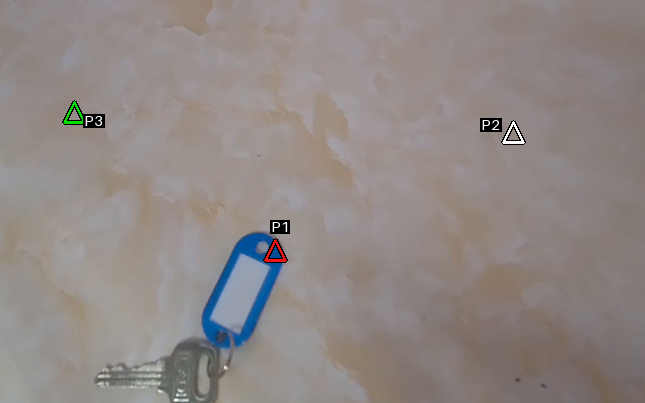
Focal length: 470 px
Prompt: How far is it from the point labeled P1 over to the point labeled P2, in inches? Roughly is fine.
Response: 5 inches

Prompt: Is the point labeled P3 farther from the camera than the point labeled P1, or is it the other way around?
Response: the point labeled P3

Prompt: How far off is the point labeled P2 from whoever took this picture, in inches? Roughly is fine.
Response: 9 inches

